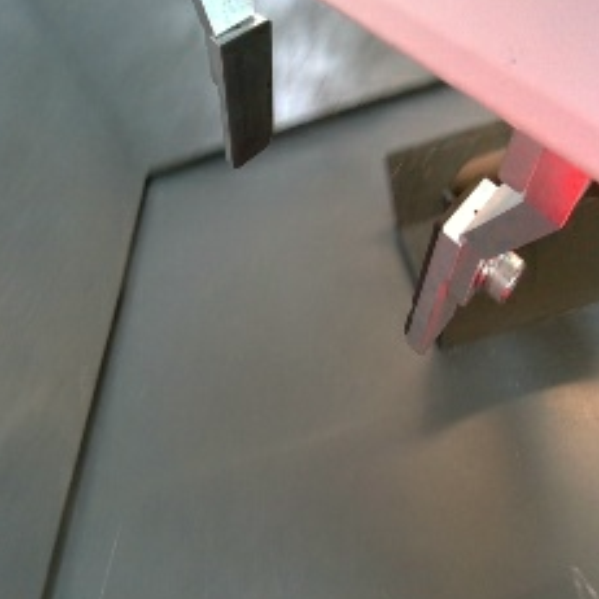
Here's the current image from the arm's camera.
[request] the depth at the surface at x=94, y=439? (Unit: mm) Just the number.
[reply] 240
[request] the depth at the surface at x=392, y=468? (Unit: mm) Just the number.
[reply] 195
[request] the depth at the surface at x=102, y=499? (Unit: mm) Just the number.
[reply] 216
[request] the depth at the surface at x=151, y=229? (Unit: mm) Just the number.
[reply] 355
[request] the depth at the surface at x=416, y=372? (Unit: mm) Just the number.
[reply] 222
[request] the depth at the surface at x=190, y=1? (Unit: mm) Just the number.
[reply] 396
